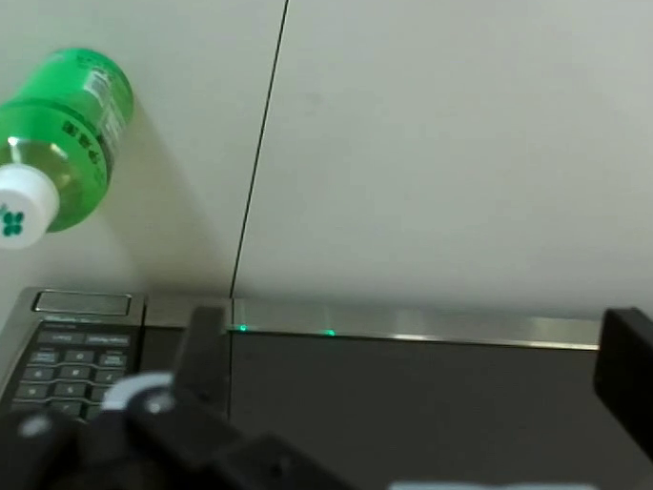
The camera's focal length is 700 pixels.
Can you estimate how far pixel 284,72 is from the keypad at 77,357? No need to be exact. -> approx. 0.23 m
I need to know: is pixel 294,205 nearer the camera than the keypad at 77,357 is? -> no
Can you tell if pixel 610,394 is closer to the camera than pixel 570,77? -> yes
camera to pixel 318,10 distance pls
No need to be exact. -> approx. 0.46 m
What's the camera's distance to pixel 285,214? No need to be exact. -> approx. 0.52 m
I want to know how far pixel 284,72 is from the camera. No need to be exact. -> approx. 0.48 m
